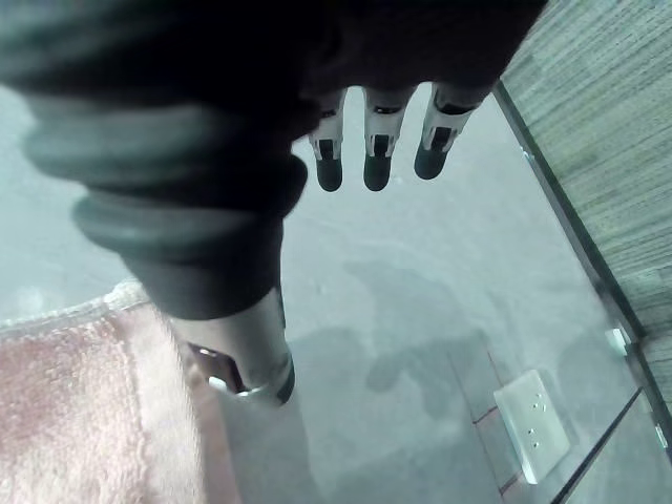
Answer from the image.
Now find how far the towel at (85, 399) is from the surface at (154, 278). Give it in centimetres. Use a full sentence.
The 3D distance between the surface at (154, 278) and the towel at (85, 399) comes to 15.1 centimeters.
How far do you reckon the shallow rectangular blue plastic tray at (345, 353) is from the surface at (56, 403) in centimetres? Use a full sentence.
I'd need a view that shows the shallow rectangular blue plastic tray, and this one doesn't.
